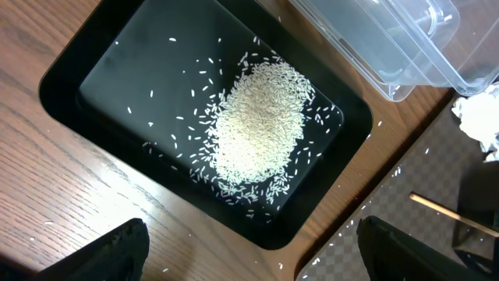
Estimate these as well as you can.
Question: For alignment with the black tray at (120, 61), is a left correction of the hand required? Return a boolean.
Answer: True

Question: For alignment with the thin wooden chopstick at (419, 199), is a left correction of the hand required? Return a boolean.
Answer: False

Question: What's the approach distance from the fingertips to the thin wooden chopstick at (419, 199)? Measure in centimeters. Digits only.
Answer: 20.4

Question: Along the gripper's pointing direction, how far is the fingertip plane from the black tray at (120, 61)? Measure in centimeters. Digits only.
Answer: 18.5

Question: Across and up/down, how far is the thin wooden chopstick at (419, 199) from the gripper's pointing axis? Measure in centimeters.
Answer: 23.1 to the right; 15.1 down

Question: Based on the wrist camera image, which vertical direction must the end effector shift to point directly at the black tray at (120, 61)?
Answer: up

